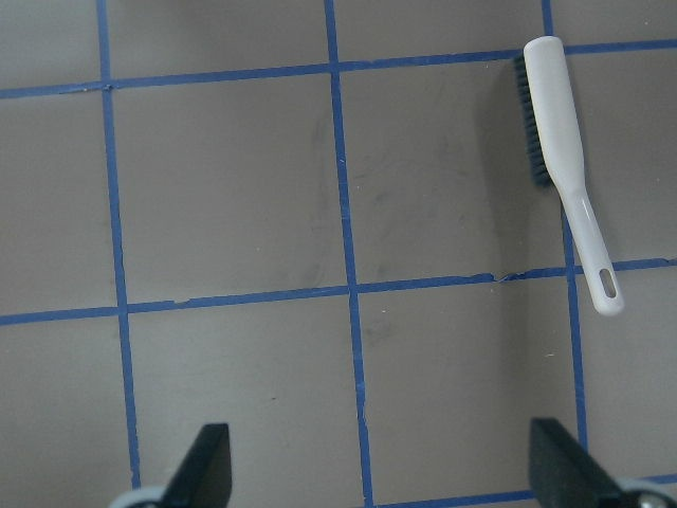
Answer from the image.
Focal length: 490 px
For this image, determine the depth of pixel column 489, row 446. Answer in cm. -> 53.2
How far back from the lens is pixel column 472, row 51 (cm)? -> 53.1
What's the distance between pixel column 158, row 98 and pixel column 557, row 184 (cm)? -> 42.4
